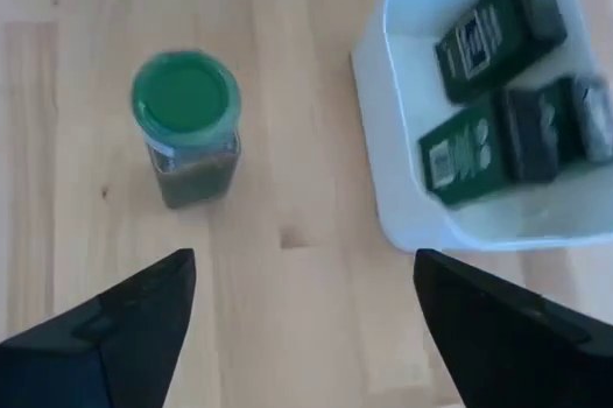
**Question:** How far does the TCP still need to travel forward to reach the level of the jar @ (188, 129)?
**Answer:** Still 5.6 cm.

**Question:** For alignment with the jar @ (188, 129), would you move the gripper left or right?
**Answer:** Left, no doubt.

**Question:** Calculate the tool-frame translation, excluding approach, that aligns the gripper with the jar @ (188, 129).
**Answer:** Move the gripper 4.4 cm to the left and 3.1 cm up.

